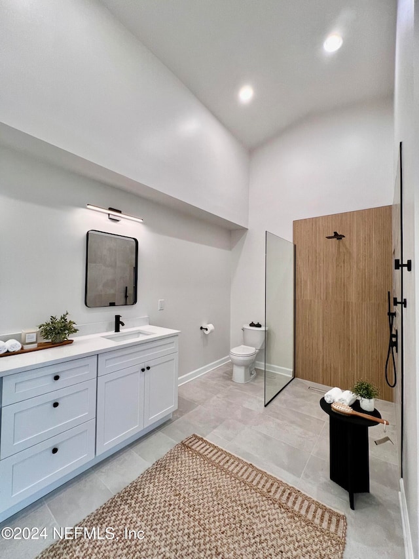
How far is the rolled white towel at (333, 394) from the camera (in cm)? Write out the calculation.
Edge pixels: (324, 395), (341, 395)
Real span ≈ 12.5 cm
Span in pixels = 341 − 324 = 17 px
Focal length ≈ 240 px
Distance = focal length × real span / span in pixels = 240 × 12.5 / 17 = 176.5 cm
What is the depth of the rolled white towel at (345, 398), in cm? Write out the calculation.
Edge pixels: (340, 394), (354, 402)
Real span ≈ 11.6 cm
Span in pixels = √((354 − 340)² + (402 − 394)²) = 16 px
Distance = focal length × real span / span in pixels = 240 × 11.6 / 16 = 174.0 cm
